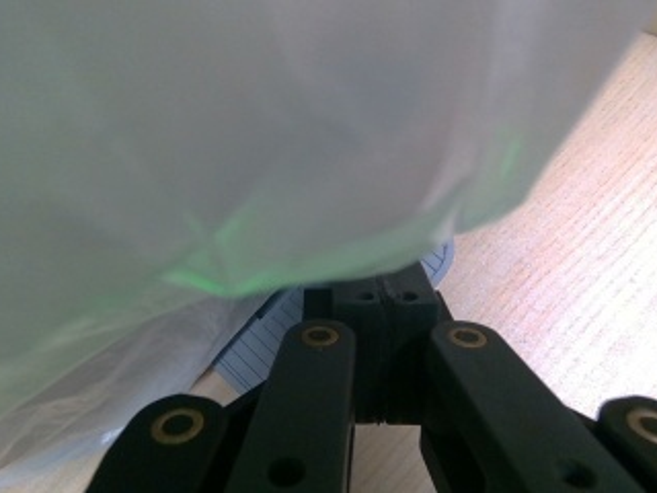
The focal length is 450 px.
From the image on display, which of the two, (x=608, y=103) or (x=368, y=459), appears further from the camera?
(x=608, y=103)

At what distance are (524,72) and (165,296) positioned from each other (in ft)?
0.387

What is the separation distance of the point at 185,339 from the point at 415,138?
0.080m

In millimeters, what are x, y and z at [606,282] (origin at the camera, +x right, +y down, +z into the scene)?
(73, 9, 116)

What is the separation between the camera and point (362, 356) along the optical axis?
0.078 metres

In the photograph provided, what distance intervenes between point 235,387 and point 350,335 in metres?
0.043

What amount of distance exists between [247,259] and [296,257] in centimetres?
1.3

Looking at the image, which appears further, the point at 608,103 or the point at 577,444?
the point at 608,103

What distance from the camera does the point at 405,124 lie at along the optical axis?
0.124m

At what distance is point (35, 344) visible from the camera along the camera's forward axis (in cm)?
11.7

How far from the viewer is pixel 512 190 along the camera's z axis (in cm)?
11.5

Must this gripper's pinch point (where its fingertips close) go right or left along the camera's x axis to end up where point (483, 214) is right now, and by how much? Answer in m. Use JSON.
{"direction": "right", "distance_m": 0.029}

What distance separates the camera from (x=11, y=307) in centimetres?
12.2

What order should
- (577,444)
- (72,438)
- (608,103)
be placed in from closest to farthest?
1. (577,444)
2. (72,438)
3. (608,103)

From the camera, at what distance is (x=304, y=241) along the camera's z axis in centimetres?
11.9

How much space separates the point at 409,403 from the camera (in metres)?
0.078

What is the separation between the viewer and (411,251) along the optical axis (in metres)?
0.111

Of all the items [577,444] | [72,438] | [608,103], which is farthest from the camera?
[608,103]

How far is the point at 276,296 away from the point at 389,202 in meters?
0.040

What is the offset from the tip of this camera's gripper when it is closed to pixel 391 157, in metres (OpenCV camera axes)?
(0.007, -0.032, 0.009)

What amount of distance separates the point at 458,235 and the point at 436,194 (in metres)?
0.013

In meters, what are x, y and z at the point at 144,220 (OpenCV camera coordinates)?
(-0.050, -0.007, 0.122)

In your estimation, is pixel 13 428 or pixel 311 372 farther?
pixel 13 428

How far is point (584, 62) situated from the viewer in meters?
0.126

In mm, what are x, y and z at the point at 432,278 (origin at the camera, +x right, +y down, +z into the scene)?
(27, 8, 114)

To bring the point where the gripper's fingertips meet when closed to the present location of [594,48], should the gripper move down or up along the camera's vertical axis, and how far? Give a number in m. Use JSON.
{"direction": "up", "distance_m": 0.065}

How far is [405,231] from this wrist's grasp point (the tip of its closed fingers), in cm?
1.5
